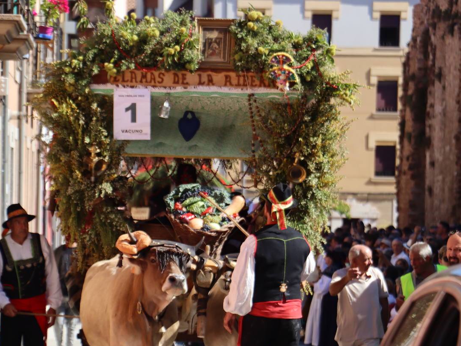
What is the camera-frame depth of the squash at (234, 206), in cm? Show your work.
Edges: (242, 195), (229, 215)
Actual size across the view: about 23.9 cm
Size in the image = sqrt((242 - 229)^2 + (215 - 195)^2) = 24 px
Focal length: about 1810 px
Depth = focal length * actual size / size in the image = 1810 * 23.9 / 24 = 1802.5 cm
